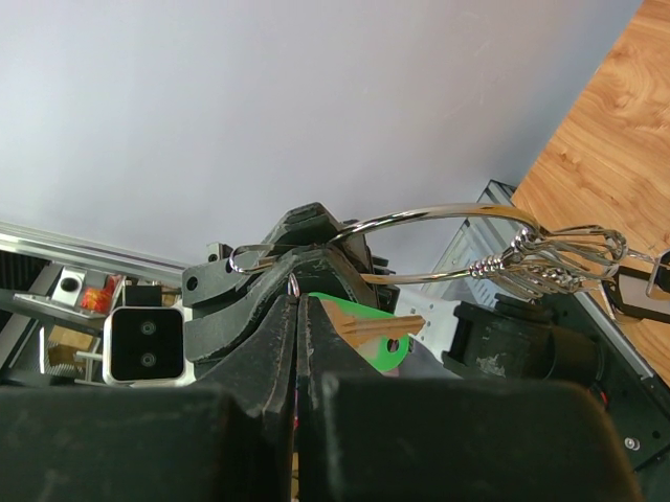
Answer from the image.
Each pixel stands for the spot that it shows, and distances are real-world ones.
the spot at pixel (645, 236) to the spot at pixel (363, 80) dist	14.1 in.
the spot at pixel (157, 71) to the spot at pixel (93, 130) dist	5.0 in.
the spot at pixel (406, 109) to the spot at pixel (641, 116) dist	10.2 in.
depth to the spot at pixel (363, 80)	23.0 in.
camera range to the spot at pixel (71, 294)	26.5 in.
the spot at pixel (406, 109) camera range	24.2 in.
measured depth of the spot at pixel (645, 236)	17.5 in.
